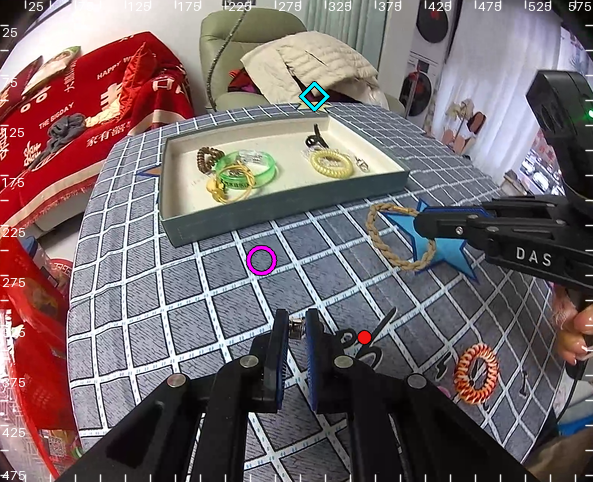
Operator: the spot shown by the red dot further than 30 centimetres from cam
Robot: no
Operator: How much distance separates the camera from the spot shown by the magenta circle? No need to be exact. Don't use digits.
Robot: twenty centimetres
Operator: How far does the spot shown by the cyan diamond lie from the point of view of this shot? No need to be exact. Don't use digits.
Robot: seventy-two centimetres
